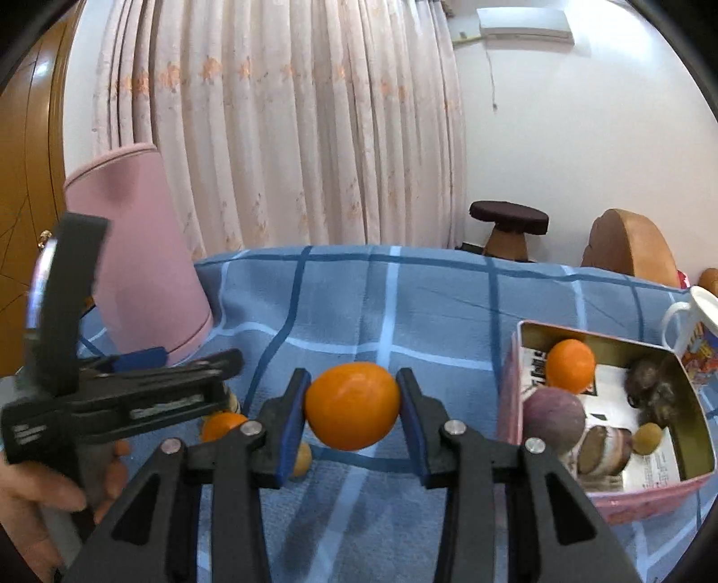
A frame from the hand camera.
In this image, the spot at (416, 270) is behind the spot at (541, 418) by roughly 153 millimetres.
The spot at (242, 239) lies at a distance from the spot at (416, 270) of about 894 millimetres.
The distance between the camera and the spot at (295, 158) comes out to 1027 millimetres.
